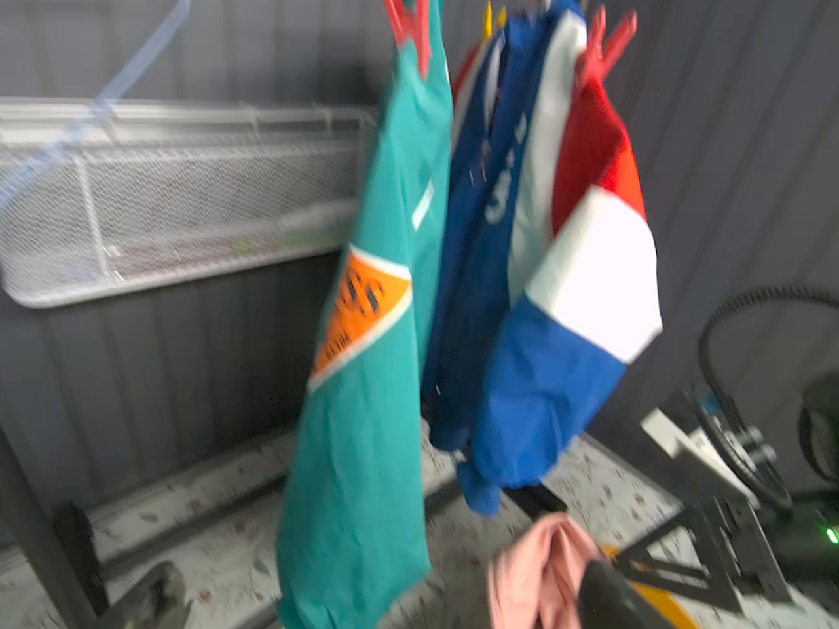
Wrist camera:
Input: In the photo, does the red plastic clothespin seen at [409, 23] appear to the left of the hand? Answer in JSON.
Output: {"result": false}
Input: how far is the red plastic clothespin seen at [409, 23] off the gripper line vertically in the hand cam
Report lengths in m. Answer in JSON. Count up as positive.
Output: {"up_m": 0.120}
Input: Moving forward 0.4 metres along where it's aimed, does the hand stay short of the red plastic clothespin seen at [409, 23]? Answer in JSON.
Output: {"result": false}
